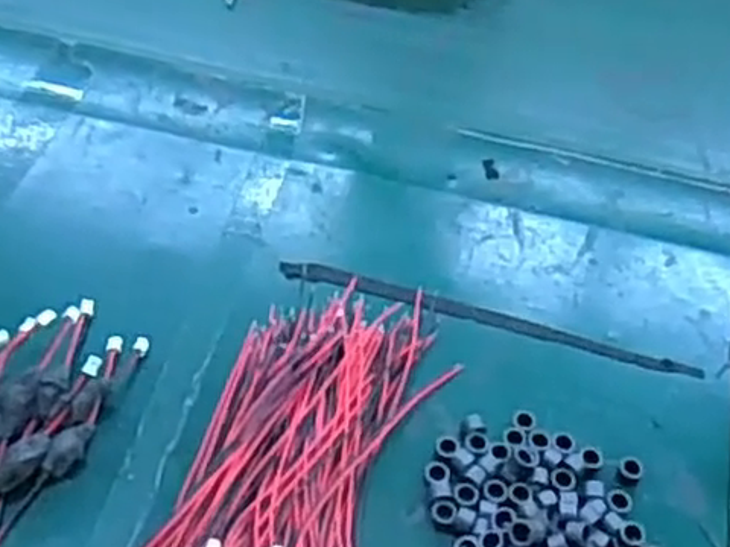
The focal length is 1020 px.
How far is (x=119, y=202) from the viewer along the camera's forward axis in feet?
1.650

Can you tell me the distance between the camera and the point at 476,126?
56.2cm

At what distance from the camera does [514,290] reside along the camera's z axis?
485 millimetres

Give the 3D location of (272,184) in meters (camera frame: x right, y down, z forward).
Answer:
(-0.046, -0.046, 0.518)

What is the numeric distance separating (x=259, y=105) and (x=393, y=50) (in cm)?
9.8

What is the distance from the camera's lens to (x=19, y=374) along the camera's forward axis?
0.413 meters

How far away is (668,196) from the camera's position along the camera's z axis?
0.536m

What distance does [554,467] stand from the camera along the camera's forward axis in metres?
0.421

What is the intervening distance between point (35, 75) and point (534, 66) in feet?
0.937

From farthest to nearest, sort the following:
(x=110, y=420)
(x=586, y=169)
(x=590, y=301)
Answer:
(x=586, y=169)
(x=590, y=301)
(x=110, y=420)

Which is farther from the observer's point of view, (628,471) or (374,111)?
(374,111)

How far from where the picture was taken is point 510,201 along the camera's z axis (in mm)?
524

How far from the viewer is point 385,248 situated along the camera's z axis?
0.496 metres

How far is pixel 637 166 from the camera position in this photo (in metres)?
0.551

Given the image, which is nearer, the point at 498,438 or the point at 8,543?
the point at 8,543

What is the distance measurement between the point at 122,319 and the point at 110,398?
0.039 m

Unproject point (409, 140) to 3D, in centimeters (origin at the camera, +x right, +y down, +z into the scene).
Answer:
(2.5, -7.3, 54.8)

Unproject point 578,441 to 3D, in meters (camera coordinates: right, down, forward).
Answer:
(0.092, 0.071, 0.436)

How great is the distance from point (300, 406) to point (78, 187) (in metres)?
0.172

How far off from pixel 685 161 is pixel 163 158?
28.5 centimetres

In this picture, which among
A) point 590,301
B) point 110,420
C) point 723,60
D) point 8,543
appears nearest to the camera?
point 8,543

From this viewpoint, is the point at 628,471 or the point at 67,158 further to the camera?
the point at 67,158

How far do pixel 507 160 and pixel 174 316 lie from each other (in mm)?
199
